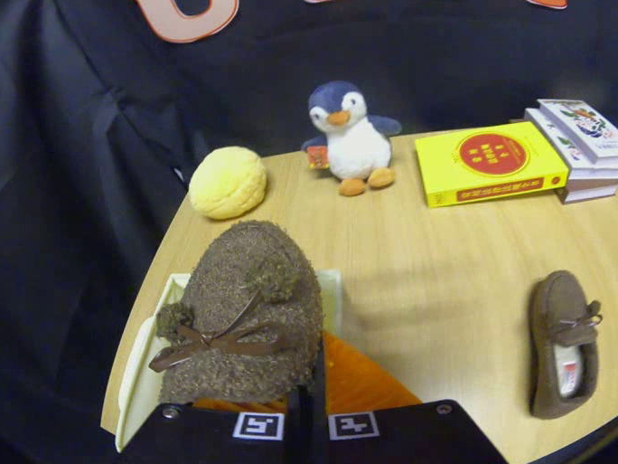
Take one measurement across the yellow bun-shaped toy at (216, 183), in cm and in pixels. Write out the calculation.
Actual size ≈ 15.2 cm
Edge pixels: (190, 183), (266, 183)
Size in pixels = 266 − 190 = 76 px
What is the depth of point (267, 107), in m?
0.740
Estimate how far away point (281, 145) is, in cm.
84.6
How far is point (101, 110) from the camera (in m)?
0.701
